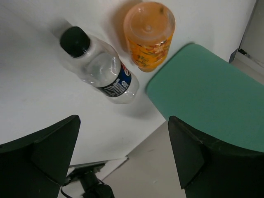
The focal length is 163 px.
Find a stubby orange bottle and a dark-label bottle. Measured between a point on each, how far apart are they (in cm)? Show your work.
Stubby orange bottle: at (149, 35), depth ≈ 19.5 cm
Dark-label bottle: at (99, 66), depth ≈ 19.5 cm
Difference in the image plane ≈ 7.1 cm
Depth difference = 19.5 - 19.5 = 0.0 cm
Straight-line distance = sqrt(difference in the image plane^2 + depth difference^2) = sqrt(7.1^2 + 0.0^2) = 7.1 cm
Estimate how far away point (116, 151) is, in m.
0.688
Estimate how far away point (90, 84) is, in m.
0.222
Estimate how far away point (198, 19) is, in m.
0.332
